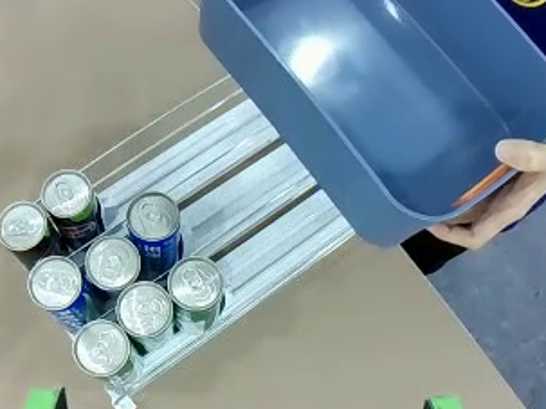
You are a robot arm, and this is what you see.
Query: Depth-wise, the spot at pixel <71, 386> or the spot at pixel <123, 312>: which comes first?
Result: the spot at pixel <123, 312>
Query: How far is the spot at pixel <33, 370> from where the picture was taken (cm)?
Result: about 67.6 centimeters
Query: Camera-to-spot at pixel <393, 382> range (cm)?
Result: about 71.4 centimeters
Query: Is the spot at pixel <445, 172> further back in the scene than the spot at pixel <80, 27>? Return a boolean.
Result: false
